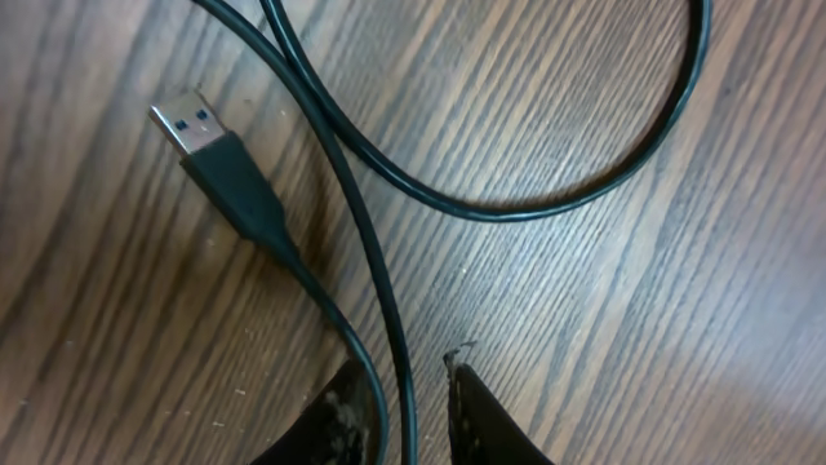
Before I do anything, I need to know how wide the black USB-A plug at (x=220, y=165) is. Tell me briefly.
Width-wise, the black USB-A plug at (x=220, y=165) comes in at 0.015 meters.
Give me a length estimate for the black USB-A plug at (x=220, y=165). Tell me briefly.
From one end to the other, the black USB-A plug at (x=220, y=165) is roughly 0.051 meters.
